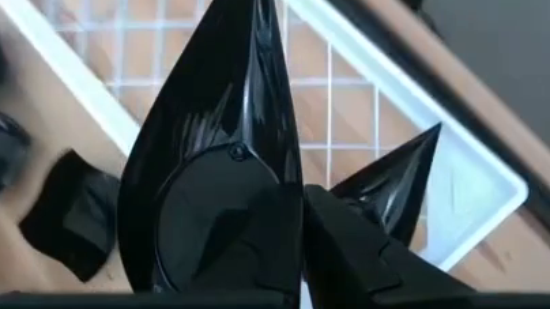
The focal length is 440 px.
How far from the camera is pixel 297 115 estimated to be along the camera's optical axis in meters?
0.228

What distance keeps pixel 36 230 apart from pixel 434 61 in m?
0.363

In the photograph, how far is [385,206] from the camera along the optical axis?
196mm

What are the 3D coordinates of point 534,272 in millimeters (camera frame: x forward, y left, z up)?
(348, -198, -90)

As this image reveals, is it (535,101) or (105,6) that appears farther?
(535,101)

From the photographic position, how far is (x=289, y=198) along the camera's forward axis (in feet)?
0.316

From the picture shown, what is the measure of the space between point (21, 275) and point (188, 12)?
0.309 metres

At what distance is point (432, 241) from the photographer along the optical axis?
22.7 cm

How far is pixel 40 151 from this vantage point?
1.328 ft

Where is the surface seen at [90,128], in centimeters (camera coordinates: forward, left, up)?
(40.0, 17.1, 2.4)

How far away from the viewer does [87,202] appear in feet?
1.226

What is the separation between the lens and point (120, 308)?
35 millimetres

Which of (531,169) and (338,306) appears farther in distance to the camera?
(531,169)

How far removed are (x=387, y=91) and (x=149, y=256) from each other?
0.493ft

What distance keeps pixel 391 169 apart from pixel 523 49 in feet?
3.455

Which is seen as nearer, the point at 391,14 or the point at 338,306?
the point at 338,306

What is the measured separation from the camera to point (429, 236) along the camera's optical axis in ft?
0.747

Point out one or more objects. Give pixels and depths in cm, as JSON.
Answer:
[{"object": "teardrop dish", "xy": [218, 138], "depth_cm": 11.8}]
